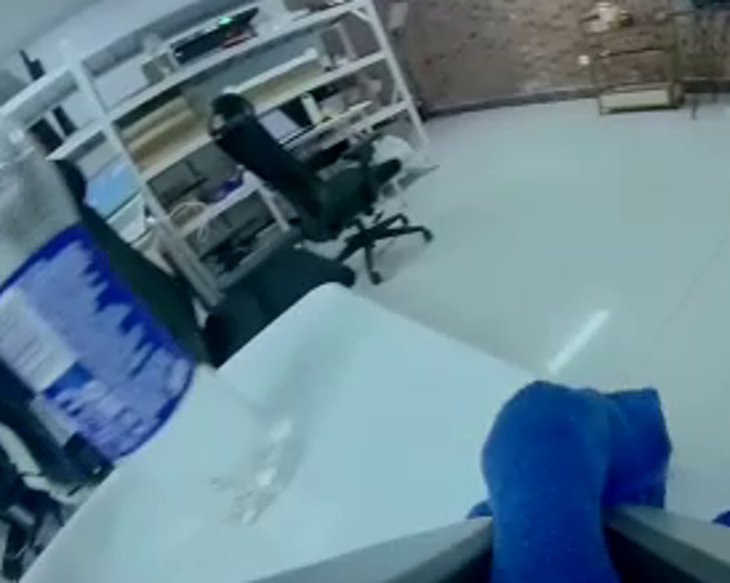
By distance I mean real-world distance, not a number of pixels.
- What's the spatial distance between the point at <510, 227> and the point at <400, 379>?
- 1974 mm.
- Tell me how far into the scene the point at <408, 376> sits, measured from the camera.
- 217 mm.
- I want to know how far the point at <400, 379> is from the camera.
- 218 mm.
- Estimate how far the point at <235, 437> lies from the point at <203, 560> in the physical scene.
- 72 mm.
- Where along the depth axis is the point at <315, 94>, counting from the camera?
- 3159 mm.
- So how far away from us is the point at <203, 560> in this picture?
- 193 mm.
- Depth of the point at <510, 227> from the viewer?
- 2013 mm.
